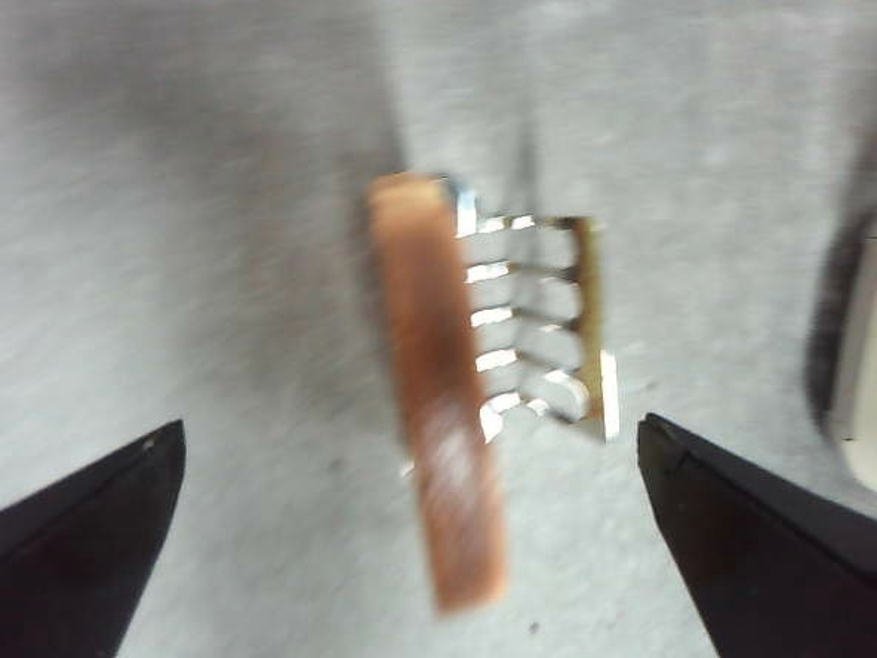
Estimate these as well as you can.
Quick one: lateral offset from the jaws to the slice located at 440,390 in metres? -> 0.006 m right
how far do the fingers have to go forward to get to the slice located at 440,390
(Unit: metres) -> about 0.021 m
